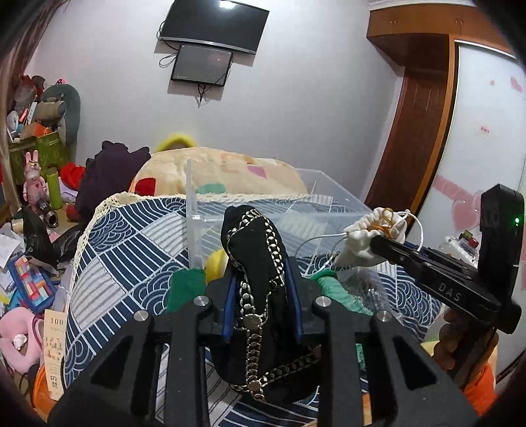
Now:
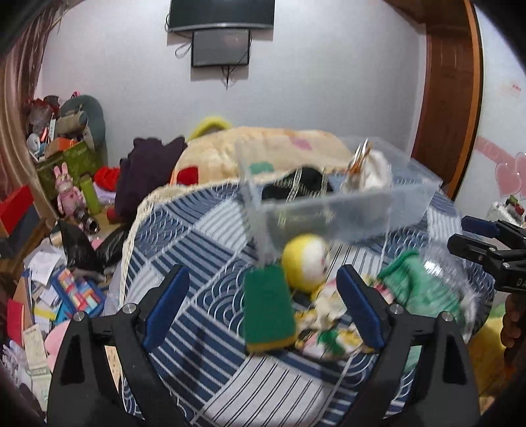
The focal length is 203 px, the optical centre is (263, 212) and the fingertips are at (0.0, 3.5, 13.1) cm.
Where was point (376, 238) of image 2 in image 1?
[303, 258]
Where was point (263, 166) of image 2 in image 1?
[216, 187]
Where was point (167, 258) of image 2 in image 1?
[114, 254]
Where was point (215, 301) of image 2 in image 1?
[148, 295]
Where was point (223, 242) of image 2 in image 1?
[163, 247]
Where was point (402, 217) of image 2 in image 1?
[333, 242]
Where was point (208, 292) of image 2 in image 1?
[144, 287]
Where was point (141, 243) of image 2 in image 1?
[94, 238]
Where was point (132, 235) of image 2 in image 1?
[88, 231]
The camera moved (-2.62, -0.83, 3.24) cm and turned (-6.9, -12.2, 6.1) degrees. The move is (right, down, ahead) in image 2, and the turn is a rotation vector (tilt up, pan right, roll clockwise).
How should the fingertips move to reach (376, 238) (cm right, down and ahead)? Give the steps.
In image 1: (303, 258)
Lens distortion: too large to triangulate
Depth ≈ 22.0 cm
Right of the camera ≈ 13.9 cm
Down from the camera ≈ 3.2 cm
Offset = (right, down, depth) − fingertips = (13.9, 3.2, 22.0) − (0.0, 3.5, 13.1) = (13.9, -0.3, 8.9) cm
Would closing now pinch that exact spot? no
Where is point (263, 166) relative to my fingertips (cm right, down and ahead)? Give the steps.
In image 1: (216, 187)
Lens distortion: too large to triangulate
Depth ≈ 30.5 cm
Right of the camera ≈ 0.0 cm
Down from the camera ≈ -7.1 cm
Offset = (right, down, depth) − fingertips = (0.0, -7.1, 30.5) − (0.0, 3.5, 13.1) = (0.0, -10.6, 17.4) cm
Would closing now pinch that exact spot? no
